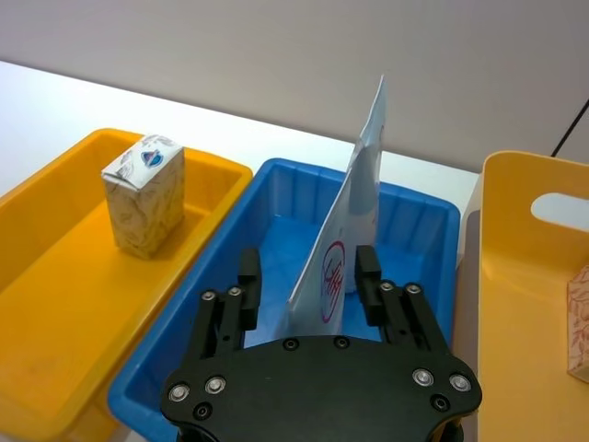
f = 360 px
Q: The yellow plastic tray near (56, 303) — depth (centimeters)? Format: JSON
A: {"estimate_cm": 29.3}
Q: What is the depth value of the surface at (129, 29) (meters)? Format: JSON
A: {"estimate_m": 0.488}
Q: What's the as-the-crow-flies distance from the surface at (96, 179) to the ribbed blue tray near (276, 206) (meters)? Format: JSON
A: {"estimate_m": 0.182}
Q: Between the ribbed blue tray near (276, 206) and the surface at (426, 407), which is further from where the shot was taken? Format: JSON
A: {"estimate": "ribbed blue tray near (276, 206)"}
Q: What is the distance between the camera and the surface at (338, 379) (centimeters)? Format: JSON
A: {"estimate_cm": 11.0}
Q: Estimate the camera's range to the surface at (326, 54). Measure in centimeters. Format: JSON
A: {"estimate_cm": 41.8}
